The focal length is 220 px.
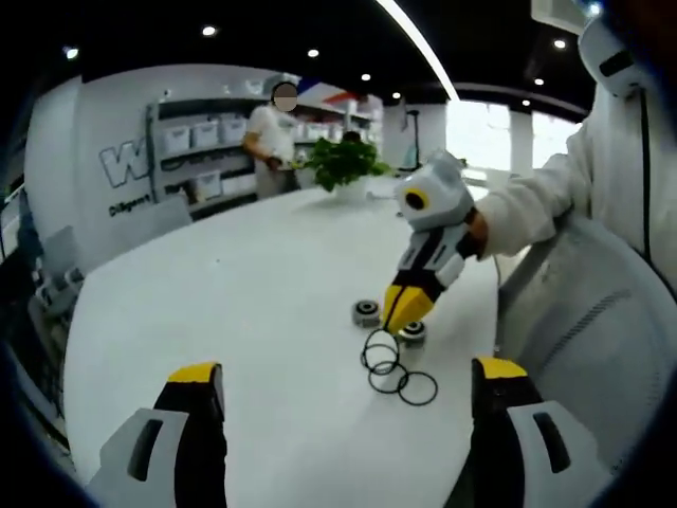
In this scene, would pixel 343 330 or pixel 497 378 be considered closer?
pixel 497 378

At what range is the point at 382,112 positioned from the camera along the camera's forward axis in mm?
4259

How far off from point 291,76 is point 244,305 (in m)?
3.099

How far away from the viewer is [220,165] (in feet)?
7.555

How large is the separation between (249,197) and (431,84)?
427.1 centimetres

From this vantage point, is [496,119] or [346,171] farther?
[496,119]

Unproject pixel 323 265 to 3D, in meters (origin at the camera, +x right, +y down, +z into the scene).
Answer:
(-0.041, 0.012, 0.459)

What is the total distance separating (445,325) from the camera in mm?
280

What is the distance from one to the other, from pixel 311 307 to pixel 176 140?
211.0 cm

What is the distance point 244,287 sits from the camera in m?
0.391

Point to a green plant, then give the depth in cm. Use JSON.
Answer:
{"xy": [341, 164], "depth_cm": 84.4}

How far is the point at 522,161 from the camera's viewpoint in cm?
343.1

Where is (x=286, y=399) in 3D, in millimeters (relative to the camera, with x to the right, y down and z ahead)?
(-59, 144, 194)

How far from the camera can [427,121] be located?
4369 mm

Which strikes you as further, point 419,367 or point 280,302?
point 280,302

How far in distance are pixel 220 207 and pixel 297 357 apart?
2682mm

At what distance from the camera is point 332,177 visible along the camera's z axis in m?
0.884

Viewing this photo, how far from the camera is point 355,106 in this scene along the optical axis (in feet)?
10.693
